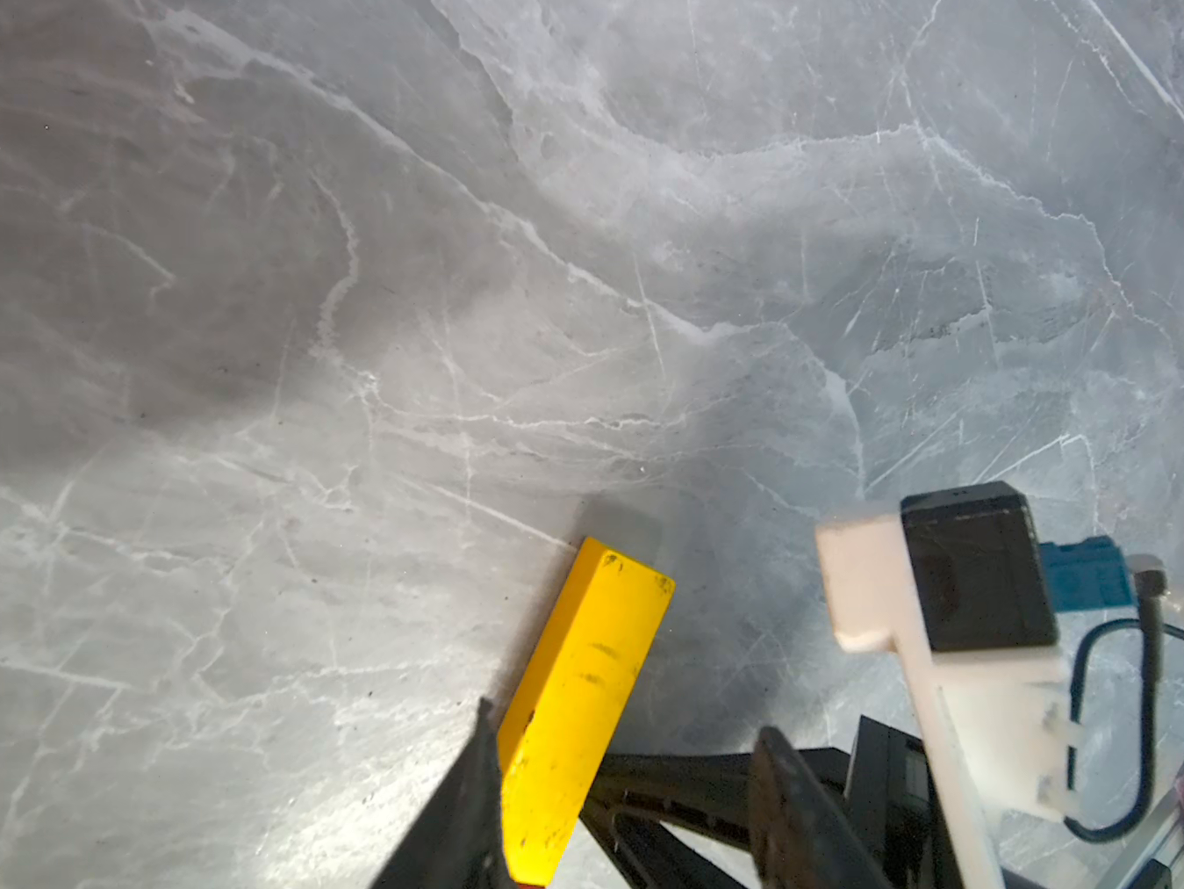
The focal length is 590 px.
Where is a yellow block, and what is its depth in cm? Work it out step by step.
Location: (611, 606)
Endpoints: (515, 694), (611, 734)
Size in the image = √((611 − 515)² + (734 − 694)²) = 104 px
True size ≈ 3.2 cm
Distance from the camera = focal length × true size ÷ size in the image = 590 × 3.2 ÷ 104 = 18.2 cm
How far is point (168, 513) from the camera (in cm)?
13.4
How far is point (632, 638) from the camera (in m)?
0.179
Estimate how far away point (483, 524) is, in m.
0.169
